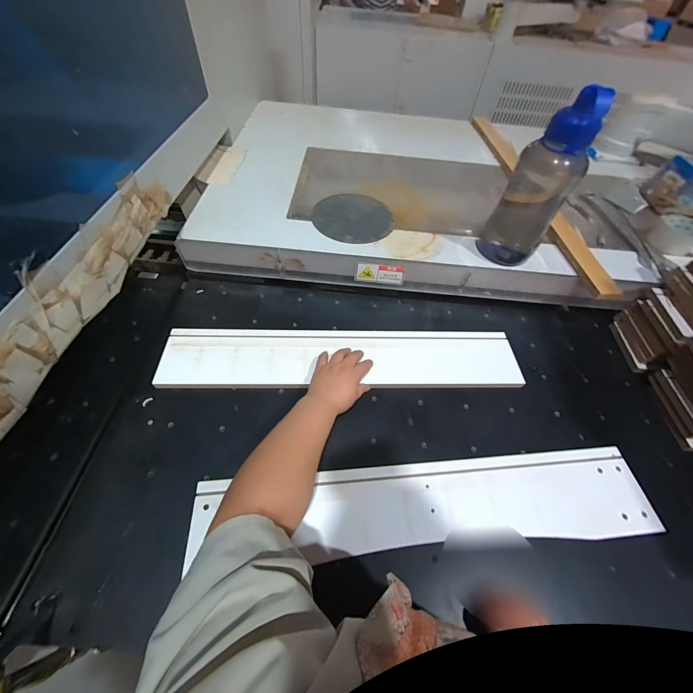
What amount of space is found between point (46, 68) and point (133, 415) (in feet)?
3.071

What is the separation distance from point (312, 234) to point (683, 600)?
0.799 metres

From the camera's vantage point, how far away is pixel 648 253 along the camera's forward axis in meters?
0.623

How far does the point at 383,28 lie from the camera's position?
1.643 metres

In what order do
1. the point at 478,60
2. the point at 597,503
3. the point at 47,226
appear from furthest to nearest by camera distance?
the point at 478,60 > the point at 47,226 > the point at 597,503

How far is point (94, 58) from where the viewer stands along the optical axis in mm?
827

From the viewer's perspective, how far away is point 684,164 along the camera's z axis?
67.3cm

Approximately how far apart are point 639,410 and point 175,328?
0.884 meters

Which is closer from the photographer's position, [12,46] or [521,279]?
[521,279]

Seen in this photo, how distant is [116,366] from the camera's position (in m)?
0.556

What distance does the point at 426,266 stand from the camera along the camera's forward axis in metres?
0.596

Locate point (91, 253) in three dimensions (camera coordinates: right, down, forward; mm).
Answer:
(-340, -124, 402)

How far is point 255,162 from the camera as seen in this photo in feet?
2.447

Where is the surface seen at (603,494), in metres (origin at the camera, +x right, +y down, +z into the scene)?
(0.390, 0.225, 0.459)

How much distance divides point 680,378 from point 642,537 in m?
0.280

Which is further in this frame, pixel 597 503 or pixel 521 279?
pixel 521 279

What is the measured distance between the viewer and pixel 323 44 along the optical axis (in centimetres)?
167.7

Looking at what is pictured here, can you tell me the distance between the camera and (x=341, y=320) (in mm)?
638

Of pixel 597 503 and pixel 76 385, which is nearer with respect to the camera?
pixel 597 503

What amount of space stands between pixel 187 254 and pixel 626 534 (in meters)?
0.872

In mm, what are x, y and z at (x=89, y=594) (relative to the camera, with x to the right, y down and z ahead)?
(-322, 310, 379)

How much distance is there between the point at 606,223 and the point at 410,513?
777 millimetres

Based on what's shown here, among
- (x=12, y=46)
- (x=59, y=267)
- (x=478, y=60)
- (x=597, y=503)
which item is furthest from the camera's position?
(x=478, y=60)
